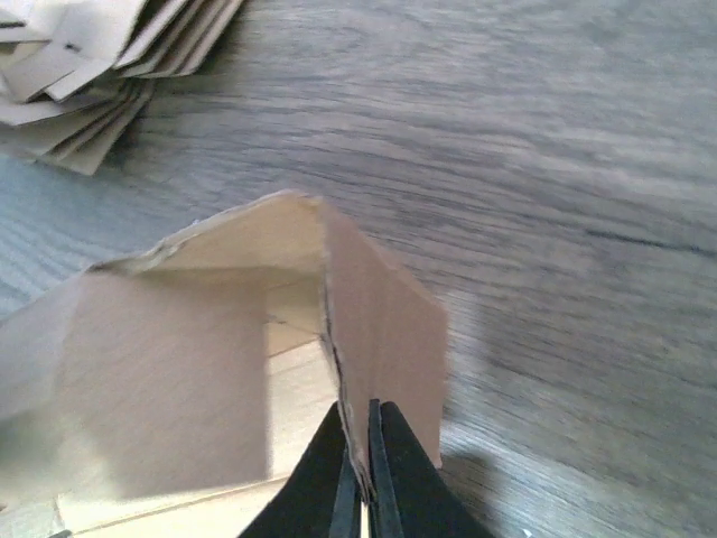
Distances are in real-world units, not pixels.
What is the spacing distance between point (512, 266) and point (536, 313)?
0.062 ft

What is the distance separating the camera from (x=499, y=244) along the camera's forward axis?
16.3 cm

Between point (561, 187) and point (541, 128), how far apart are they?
1.01 inches

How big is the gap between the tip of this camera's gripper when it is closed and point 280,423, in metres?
0.099

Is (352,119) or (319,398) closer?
(319,398)

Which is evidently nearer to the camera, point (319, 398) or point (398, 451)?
point (398, 451)

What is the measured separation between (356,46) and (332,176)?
68mm

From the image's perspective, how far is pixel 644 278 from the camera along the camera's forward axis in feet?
0.459

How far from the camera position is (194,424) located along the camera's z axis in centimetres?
10.3

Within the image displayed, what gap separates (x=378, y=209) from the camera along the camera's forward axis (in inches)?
7.45

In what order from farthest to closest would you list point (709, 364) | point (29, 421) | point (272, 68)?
point (272, 68), point (709, 364), point (29, 421)

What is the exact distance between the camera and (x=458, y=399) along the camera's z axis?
0.517 ft

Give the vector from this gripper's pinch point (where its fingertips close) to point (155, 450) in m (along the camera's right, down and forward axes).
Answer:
(-0.046, 0.006, 0.001)

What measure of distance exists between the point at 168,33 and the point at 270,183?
0.109 metres

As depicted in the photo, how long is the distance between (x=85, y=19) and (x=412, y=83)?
0.880 ft

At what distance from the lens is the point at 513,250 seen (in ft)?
0.525

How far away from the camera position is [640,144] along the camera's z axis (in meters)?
0.149

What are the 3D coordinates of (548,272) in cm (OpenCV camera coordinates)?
(6.7, 0.1, 15.3)

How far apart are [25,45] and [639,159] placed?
1.379 ft

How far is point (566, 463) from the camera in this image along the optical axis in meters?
0.139

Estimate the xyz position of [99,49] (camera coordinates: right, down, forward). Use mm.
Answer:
(-169, -144, 284)

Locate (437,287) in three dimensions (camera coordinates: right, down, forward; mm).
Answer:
(31, 7, 170)

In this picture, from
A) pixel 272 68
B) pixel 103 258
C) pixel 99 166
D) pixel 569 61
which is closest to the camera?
pixel 569 61

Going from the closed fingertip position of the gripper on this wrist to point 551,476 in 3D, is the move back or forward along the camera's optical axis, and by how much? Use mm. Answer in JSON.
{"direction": "forward", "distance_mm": 44}

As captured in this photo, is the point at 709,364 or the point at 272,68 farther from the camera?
the point at 272,68

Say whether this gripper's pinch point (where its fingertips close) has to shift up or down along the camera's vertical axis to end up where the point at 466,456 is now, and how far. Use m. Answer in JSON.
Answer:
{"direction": "down", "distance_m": 0.031}

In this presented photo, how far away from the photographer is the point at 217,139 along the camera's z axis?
0.800 feet
